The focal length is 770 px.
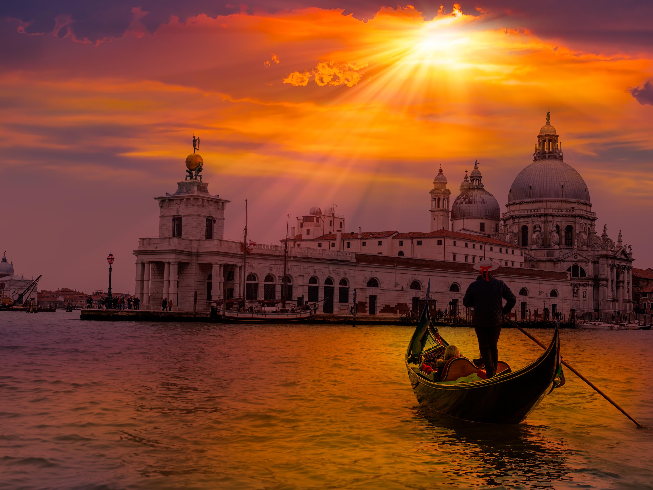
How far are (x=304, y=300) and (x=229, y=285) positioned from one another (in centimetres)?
743

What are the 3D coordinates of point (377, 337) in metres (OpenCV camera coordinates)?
(3.05, 5.46, 45.79)

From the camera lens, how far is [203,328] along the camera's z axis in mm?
48666

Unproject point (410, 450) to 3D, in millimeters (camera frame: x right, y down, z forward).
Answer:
(1279, 3136, 11770)

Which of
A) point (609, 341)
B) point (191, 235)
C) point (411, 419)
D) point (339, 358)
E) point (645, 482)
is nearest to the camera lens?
point (645, 482)

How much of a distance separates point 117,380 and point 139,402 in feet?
13.6

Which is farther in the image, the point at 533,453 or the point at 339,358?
the point at 339,358

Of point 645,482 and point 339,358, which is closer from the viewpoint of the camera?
point 645,482

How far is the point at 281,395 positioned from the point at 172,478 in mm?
7672

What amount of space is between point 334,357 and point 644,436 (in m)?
15.8

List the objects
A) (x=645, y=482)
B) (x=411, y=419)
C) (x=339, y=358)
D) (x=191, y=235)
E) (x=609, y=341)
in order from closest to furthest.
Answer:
(x=645, y=482) < (x=411, y=419) < (x=339, y=358) < (x=609, y=341) < (x=191, y=235)

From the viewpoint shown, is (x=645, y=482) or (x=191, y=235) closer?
(x=645, y=482)

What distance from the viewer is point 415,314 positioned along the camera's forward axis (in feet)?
241

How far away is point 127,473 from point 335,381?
1085 cm

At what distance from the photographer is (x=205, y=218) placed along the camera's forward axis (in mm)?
64783

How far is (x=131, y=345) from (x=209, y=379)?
13.8m

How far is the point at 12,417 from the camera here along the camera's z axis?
1400 centimetres

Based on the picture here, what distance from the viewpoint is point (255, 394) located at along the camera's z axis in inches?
690

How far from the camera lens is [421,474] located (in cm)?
1032

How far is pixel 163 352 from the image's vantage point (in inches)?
1150

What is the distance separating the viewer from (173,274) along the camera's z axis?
6240 cm

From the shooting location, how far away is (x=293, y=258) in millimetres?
68280

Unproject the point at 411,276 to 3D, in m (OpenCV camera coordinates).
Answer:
(8.42, 3.12, 76.86)
